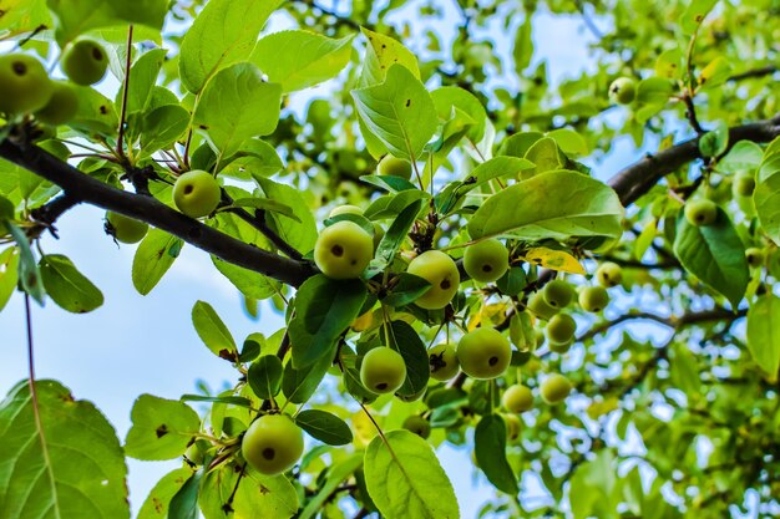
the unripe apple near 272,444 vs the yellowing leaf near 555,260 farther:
the yellowing leaf
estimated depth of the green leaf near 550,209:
443mm
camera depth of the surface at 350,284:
420mm
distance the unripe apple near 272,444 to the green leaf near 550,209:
155mm
